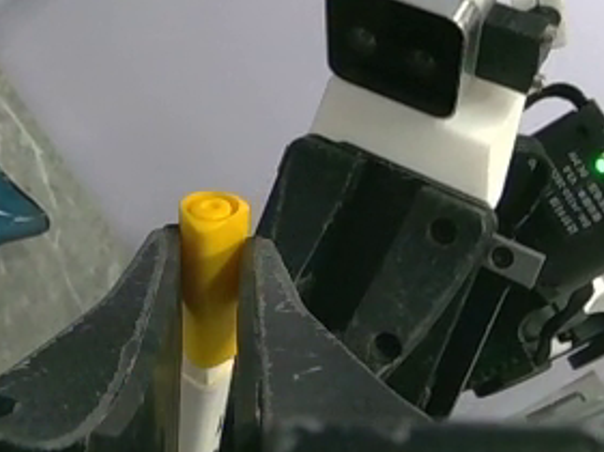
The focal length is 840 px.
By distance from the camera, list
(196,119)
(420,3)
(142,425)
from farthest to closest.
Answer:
(196,119), (420,3), (142,425)

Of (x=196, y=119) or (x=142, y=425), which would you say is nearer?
(x=142, y=425)

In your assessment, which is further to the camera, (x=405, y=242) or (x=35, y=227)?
(x=35, y=227)

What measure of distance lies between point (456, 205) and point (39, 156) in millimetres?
612

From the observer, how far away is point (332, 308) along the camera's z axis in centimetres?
23.9

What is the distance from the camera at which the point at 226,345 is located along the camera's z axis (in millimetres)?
95

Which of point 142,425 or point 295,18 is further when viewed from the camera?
point 295,18

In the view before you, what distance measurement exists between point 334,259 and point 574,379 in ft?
2.261

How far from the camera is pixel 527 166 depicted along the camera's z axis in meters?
0.297

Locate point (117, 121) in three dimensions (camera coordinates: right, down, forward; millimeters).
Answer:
(-186, -105, 833)

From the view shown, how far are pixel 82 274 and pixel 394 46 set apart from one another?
546mm

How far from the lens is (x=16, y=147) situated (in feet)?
2.403

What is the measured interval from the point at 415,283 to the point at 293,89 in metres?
0.602

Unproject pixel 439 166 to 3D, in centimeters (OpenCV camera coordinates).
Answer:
(3.9, -1.7, 24.1)

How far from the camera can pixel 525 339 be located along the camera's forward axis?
35.9 cm

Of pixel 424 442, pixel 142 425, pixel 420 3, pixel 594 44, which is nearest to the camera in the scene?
pixel 424 442

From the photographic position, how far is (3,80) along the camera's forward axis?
2.528 feet

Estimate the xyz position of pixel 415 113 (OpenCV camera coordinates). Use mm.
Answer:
(32, -33, 242)

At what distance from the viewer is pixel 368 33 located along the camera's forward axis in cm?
22.7

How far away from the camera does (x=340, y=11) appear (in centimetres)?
22.7

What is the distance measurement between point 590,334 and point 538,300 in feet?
0.699

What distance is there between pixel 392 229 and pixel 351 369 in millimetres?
147

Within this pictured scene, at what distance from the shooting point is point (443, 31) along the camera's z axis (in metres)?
0.214
